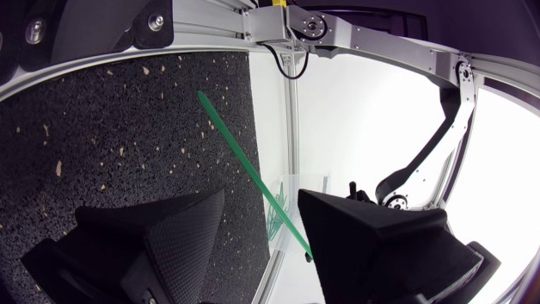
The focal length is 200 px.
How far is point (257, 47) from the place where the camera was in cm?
29.8

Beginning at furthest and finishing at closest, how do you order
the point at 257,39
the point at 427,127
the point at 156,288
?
the point at 427,127
the point at 257,39
the point at 156,288

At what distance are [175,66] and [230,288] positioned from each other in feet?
1.237

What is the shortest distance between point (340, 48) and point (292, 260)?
2.411 ft

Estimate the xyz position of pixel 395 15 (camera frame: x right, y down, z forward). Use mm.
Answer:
(1661, -1731, 1686)

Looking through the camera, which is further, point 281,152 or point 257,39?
point 281,152

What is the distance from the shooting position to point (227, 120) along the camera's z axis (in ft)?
0.910

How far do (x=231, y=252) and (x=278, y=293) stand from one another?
1.372 ft

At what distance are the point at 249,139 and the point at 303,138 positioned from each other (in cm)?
45.8

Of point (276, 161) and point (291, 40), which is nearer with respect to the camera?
point (291, 40)

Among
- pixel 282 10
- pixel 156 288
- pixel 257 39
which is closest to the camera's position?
pixel 156 288

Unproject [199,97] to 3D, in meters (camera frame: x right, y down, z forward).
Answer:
(-0.081, -0.061, 0.206)

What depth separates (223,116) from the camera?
0.873 ft

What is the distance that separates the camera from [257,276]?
469 millimetres

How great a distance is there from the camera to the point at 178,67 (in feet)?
0.555

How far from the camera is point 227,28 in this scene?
0.667ft

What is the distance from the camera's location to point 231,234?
31.1 cm

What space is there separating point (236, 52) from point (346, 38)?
0.564ft

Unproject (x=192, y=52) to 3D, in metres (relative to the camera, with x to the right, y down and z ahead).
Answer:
(-0.086, -0.110, 0.184)

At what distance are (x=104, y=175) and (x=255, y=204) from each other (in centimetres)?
34.3

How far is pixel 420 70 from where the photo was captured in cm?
21.5

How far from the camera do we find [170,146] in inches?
6.81

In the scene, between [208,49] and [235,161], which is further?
[235,161]
